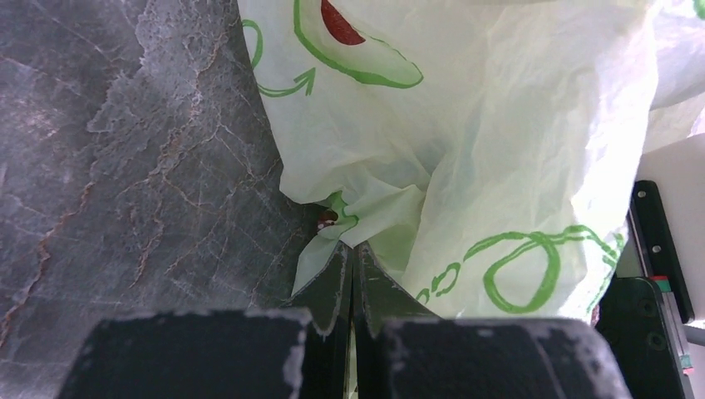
Estimate how far the spot at [408, 306] lies from the spot at [297, 272] in the physical scene.
10.6 cm

Estimate how far the spot at [32, 116] lies from the spot at [101, 237] in the physical scene.
3.6 cm

Estimate how far the spot at [431, 54] lies from the spot at [504, 363] in the physical scene.
11.6 cm

Which of the spot at [297, 272] and the spot at [101, 237] is at the front, depth-wise?
the spot at [101, 237]

Depth-wise, the spot at [504, 363] or the spot at [49, 105]: which comes first?
the spot at [504, 363]

distance from camera to the spot at [431, 54]?
12.6 cm

The spot at [32, 116] — depth?
9.0 cm

